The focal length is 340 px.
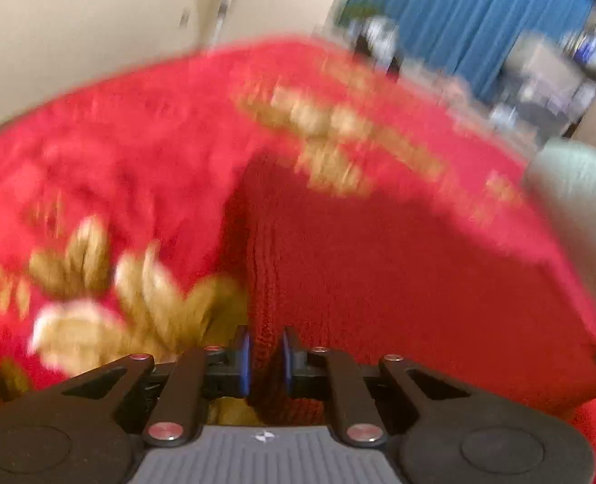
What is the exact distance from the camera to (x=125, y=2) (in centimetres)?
115.0

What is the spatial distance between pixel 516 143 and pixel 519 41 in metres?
0.92

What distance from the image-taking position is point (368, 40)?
1.77 meters

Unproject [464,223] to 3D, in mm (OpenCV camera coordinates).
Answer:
(298, -35, 555)

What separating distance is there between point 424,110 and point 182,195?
1.18m

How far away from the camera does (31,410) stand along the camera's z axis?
50mm

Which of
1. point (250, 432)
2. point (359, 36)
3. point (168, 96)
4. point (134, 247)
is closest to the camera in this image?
point (250, 432)

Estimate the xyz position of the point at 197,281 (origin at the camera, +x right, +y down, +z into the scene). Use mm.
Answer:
(-80, 31, 262)

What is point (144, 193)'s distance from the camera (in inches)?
11.78

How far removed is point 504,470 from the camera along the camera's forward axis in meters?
0.04

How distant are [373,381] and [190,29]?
229.6 centimetres

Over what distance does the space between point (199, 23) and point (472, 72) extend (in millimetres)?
2066

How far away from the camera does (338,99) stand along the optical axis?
811mm

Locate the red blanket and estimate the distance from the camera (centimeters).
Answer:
(117, 139), 34.8 centimeters

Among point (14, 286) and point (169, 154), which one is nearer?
point (14, 286)

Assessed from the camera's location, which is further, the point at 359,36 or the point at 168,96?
the point at 359,36

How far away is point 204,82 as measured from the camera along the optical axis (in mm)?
576

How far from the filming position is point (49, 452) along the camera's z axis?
0.04m
